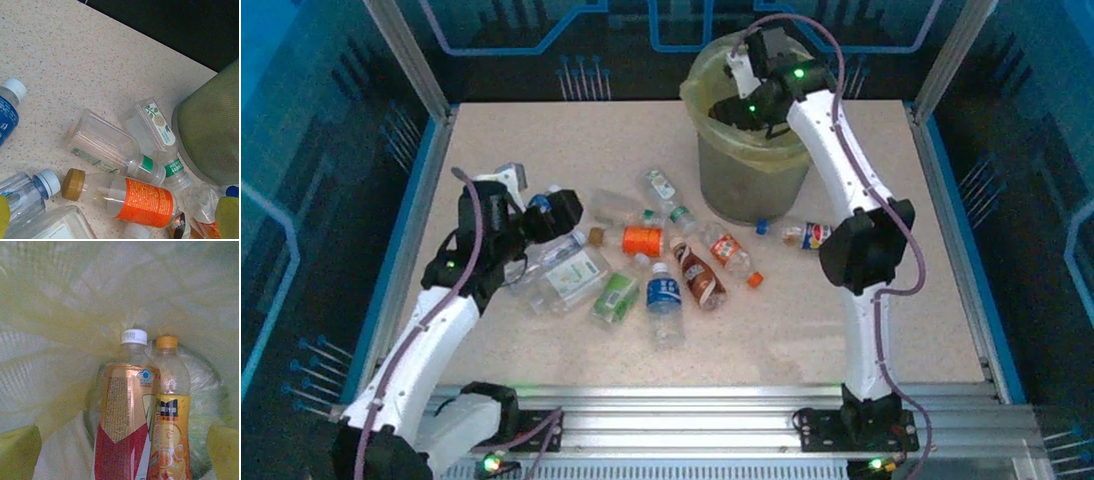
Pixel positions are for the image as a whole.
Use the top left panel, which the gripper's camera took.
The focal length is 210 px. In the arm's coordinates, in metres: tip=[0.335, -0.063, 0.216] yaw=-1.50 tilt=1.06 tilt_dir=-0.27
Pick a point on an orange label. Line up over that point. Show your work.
Orange label: at (138, 200)
Spot straight below the gripper: (33, 225)
Error right in the picture ≈ 0.123 m
Error up in the picture ≈ 0.032 m
Picture right, in the arm's axes = (cos(yaw), sin(yaw)) = (cos(-1.50), sin(-1.50)) = (0.071, -0.997)
Picture up, in the arm's axes = (-sin(yaw), cos(yaw)) = (0.997, 0.071)
Move = error right × picture right + error up × picture up = 0.123 × (0.071, -0.997) + 0.032 × (0.997, 0.071) = (0.041, -0.120) m
New position = tip + move = (0.335, -0.063) + (0.041, -0.120) = (0.376, -0.183) m
Distance to move = √(0.041² + (-0.120)²) = 0.127 m
Lined up already (within 0.02 m)? 0.127 ≥ 0.02, so no
